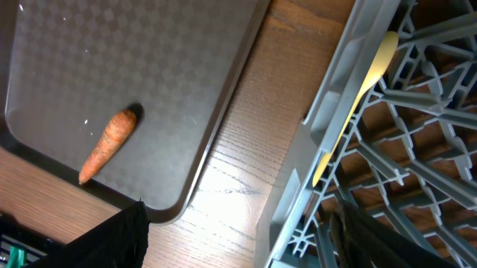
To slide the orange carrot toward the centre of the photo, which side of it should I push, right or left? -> left
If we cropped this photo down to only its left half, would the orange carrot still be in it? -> yes
